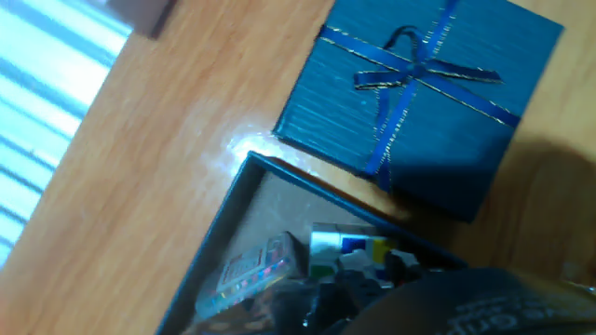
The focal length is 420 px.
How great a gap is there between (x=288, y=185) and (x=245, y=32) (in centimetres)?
12.5

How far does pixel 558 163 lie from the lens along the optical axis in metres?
0.325

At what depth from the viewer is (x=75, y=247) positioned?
12.73 inches

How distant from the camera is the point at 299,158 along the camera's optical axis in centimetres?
32.6

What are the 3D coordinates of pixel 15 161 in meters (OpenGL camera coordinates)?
(-0.224, 0.007, -0.328)

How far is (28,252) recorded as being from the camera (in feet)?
1.060

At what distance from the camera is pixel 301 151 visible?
0.326 m

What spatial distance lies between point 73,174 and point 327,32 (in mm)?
220

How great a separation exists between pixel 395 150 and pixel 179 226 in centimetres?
17.2

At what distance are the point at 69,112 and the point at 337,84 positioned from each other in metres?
0.209

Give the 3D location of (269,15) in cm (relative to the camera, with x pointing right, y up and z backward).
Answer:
(-2.7, 12.1, -33.1)

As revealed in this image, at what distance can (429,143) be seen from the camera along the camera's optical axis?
293 mm

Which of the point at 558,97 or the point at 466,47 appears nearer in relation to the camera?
the point at 466,47

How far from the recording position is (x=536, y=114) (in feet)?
1.073

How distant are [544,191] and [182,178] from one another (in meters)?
0.278

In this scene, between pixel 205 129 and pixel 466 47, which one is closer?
pixel 466 47

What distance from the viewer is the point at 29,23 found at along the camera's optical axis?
0.330 metres

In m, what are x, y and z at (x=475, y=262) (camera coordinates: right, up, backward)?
(0.130, -0.071, -0.322)

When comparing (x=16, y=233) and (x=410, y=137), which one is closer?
(x=410, y=137)

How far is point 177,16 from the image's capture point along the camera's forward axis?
33.1 cm

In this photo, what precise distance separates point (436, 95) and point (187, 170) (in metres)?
0.192
